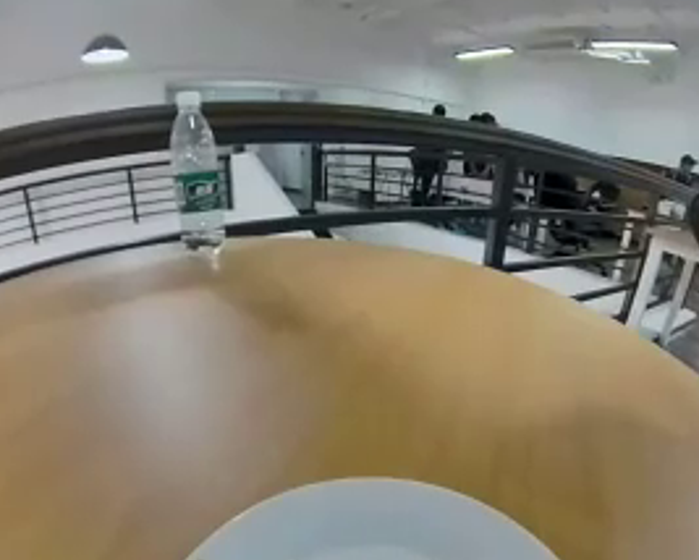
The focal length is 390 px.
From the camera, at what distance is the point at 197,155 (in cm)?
54.6

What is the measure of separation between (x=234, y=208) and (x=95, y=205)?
2038mm

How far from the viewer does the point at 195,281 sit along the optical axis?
1.509 feet

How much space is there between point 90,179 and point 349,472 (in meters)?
6.473

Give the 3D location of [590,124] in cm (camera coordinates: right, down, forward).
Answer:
(360.5, -258.4, 563.6)

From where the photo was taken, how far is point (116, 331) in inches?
13.00

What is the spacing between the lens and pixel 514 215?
119.7 cm

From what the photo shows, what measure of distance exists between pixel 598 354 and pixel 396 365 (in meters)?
0.179

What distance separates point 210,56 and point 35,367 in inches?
260.94

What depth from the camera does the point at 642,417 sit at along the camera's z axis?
0.683 ft

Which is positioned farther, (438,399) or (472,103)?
(472,103)

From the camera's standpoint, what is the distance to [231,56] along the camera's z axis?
227.69 inches

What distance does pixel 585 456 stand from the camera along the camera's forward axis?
0.175 m

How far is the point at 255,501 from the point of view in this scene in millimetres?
150

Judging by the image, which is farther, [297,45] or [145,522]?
[297,45]

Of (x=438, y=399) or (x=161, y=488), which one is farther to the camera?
(x=438, y=399)

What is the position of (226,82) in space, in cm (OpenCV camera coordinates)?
(-181.7, -304.1, 590.3)
